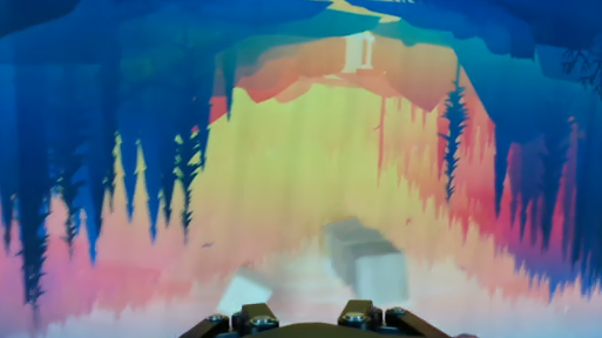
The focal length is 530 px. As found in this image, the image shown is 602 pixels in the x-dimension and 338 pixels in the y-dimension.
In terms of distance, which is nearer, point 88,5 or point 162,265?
point 88,5

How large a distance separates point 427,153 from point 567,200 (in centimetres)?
12.7

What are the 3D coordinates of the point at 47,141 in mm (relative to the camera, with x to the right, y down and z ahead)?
(-188, -20, 399)

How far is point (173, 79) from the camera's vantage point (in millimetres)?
402

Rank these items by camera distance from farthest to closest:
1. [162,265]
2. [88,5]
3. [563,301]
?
[563,301] > [162,265] > [88,5]

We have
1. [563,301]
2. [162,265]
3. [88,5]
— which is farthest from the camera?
[563,301]

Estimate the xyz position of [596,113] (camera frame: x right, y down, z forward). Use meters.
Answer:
(0.242, -0.046, 0.431)

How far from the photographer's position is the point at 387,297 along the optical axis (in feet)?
1.02

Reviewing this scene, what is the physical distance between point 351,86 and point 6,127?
0.26 m

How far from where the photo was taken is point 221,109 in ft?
1.34

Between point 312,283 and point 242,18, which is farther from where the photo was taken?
point 312,283

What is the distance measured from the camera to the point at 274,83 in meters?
0.41

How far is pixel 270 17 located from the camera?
402 millimetres

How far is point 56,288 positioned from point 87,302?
2.5 centimetres

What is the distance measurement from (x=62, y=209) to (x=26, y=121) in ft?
0.23

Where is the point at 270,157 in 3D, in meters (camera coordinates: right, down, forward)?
(-0.024, -0.009, 0.415)

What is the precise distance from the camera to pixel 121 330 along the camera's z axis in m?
0.42

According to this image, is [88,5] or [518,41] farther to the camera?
[518,41]

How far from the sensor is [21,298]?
1.343 ft

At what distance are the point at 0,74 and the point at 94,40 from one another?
0.07 m

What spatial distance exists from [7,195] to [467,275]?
0.36m

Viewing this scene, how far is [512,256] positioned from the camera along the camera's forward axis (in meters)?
0.44

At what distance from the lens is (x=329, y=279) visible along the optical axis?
0.43 metres
